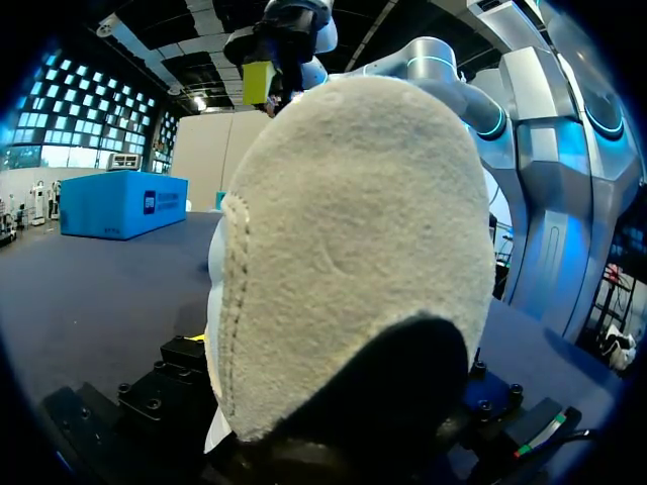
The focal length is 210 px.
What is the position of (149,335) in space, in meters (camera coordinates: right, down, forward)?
(-0.122, 0.063, 0.104)

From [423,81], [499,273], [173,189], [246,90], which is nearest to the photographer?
[246,90]

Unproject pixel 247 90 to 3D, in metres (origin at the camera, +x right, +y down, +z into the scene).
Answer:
(-0.062, -0.131, 0.135)

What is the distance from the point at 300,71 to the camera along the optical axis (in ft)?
0.680

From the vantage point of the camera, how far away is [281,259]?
40 mm

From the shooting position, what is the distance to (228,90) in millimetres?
3887

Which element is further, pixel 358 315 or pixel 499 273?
pixel 499 273

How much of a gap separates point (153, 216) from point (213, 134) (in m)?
2.305

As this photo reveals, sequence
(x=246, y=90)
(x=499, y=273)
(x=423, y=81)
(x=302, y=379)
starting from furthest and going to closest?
1. (x=499, y=273)
2. (x=423, y=81)
3. (x=246, y=90)
4. (x=302, y=379)

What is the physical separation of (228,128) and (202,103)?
12.191 feet

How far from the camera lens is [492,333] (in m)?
0.152

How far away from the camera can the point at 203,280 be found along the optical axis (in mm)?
216

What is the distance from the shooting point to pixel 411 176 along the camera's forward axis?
0.133ft

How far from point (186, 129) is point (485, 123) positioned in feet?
9.815

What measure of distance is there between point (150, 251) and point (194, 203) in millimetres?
2419

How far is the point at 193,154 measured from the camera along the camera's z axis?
212.5 cm

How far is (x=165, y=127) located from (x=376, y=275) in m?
6.694

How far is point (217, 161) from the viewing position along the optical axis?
7.096 ft

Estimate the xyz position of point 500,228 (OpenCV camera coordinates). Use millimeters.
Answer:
(2263, -235, 1991)

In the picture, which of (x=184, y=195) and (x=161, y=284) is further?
(x=184, y=195)

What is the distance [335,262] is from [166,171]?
20.252ft

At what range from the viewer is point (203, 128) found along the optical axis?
2.062 metres

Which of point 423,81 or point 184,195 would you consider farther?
point 184,195
